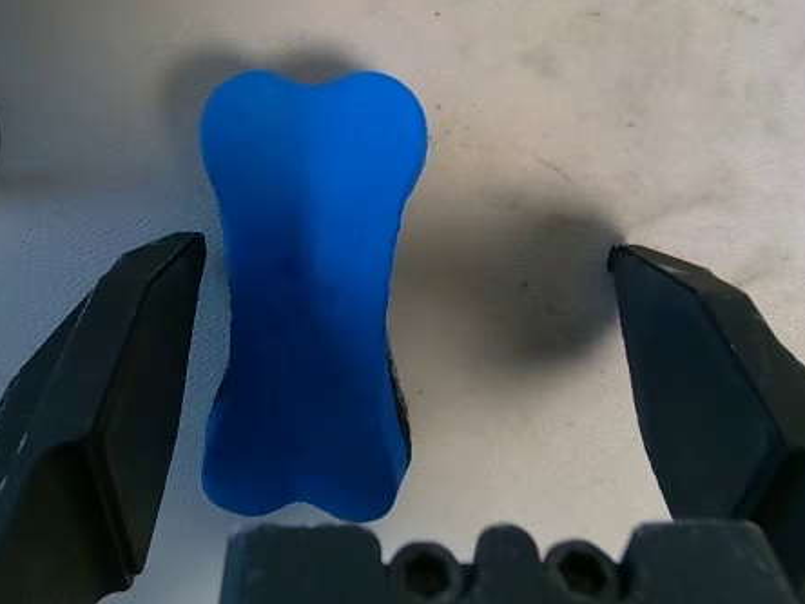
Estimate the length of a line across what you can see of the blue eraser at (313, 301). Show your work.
Actual size ≈ 7.0 cm
Endpoints: (313, 84), (313, 506)
Apparent size = 506 − 84 = 422 px
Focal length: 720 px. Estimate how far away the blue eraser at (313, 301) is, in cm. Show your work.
Distance from the camera = focal length × actual size ÷ apparent size = 720 × 7.0 ÷ 422 = 11.9 cm
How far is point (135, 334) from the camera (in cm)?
8.7
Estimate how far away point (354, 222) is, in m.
0.110
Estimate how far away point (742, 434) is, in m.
0.082
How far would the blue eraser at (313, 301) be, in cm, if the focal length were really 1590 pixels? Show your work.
Distance from the camera = focal length × actual size ÷ apparent size = 1590 × 7.0 ÷ 422 = 26.4 cm
